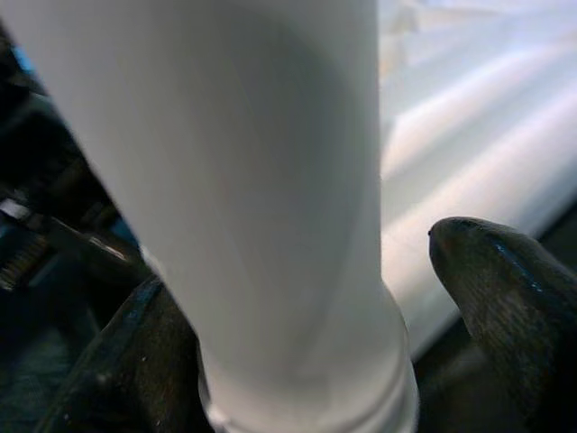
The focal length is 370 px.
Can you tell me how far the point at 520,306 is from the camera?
0.211 feet

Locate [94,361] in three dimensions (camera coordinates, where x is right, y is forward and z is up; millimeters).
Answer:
(-32, 59, -24)

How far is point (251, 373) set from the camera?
6.4cm

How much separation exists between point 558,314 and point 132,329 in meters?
0.07

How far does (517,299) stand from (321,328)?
0.04 meters

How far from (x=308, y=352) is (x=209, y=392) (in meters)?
0.02

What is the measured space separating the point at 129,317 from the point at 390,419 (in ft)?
0.17

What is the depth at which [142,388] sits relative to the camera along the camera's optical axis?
0.197 ft

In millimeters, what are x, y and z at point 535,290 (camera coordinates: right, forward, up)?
(43, 63, -14)

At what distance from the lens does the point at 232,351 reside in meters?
0.07

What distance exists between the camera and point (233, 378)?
0.216 ft

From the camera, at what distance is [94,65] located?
5.2 cm

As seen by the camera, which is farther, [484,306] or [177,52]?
[484,306]

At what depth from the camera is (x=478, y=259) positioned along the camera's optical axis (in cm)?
7.6

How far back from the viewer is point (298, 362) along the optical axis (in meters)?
0.06

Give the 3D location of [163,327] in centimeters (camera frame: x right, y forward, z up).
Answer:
(-2.2, 6.5, -2.1)

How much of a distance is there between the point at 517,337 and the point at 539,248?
19 mm

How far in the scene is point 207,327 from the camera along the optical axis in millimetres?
65
